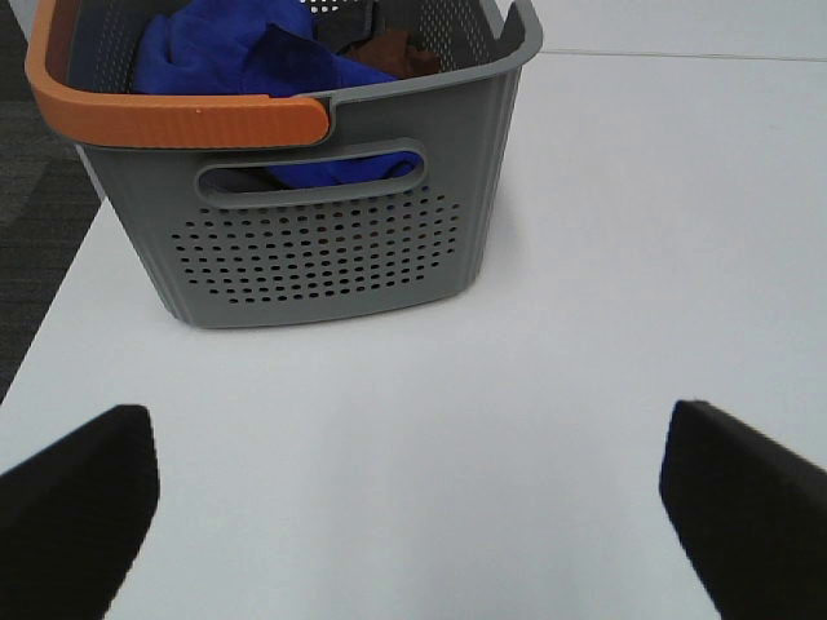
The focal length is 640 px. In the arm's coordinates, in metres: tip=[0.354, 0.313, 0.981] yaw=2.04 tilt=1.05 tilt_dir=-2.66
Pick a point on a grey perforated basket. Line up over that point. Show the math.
Grey perforated basket: at (324, 252)
Where the gripper would land: below the image
Gap right in the image ≈ -0.053 m
Gap up in the image ≈ 0.212 m
Image right, in the arm's axes = (cos(yaw), sin(yaw)) = (cos(2.04), sin(2.04)) = (-0.452, 0.892)
Image up, in the arm's axes = (-sin(yaw), cos(yaw)) = (-0.892, -0.452)
Move = gap right × image right + gap up × image up = -0.053 × (-0.452, 0.892) + 0.212 × (-0.892, -0.452) = (-0.165, -0.143) m
New position = tip + move = (0.354, 0.313) + (-0.165, -0.143) = (0.189, 0.170) m
Distance to move = √((-0.165)² + (-0.143)²) = 0.218 m
Already lined up (within 0.02 m)? 0.218 ≥ 0.02, so no
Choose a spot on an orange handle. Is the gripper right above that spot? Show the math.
Orange handle: at (169, 123)
Where the gripper would land: below the image
Gap right in the image ≈ -0.111 m
Gap up in the image ≈ 0.193 m
Image right, in the arm's axes = (cos(yaw), sin(yaw)) = (cos(2.04), sin(2.04)) = (-0.452, 0.892)
Image up, in the arm's axes = (-sin(yaw), cos(yaw)) = (-0.892, -0.452)
Move = gap right × image right + gap up × image up = -0.111 × (-0.452, 0.892) + 0.193 × (-0.892, -0.452) = (-0.122, -0.186) m
New position = tip + move = (0.354, 0.313) + (-0.122, -0.186) = (0.232, 0.127) m
Distance to move = √((-0.122)² + (-0.186)²) = 0.222 m
Lined up (within 0.02 m)? 0.222 ≥ 0.02, so no
